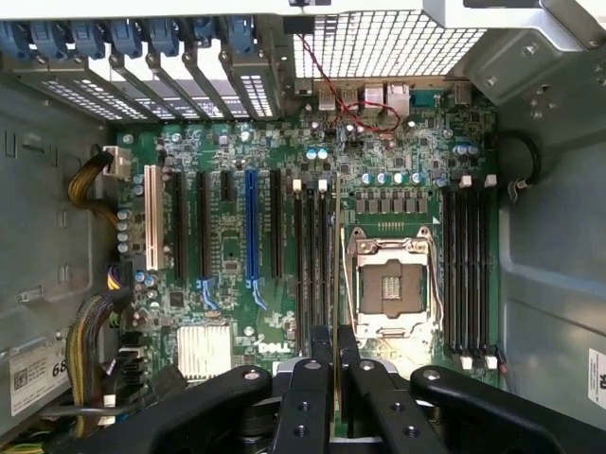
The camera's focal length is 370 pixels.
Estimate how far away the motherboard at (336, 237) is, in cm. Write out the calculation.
Physical span ≈ 31.5 cm
Edges: (118, 237), (496, 237)
Span in pixels = 496 - 118 = 378 px
Depth = focal length * physical span / span in pixels = 370 * 31.5 / 378 = 30.8 cm
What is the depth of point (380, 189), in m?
0.31
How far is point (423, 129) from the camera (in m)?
0.31
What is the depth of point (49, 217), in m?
0.24
